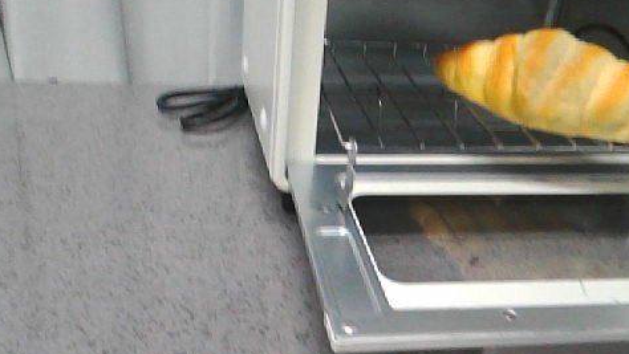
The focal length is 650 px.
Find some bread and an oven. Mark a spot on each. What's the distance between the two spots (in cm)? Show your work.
Bread: at (548, 80), depth ≈ 37.1 cm
Oven: at (463, 228), depth ≈ 42.8 cm
Offset in the image plane ≈ 9.2 cm
Depth offset = 42.8 - 37.1 = 5.7 cm
Straight-line distance = √(offset in the image plane² + depth offset²) = √(9.2² + 5.7²) = 10.8 cm
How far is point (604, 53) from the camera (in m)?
0.380
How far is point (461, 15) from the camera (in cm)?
60.2
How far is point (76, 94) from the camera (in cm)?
60.9
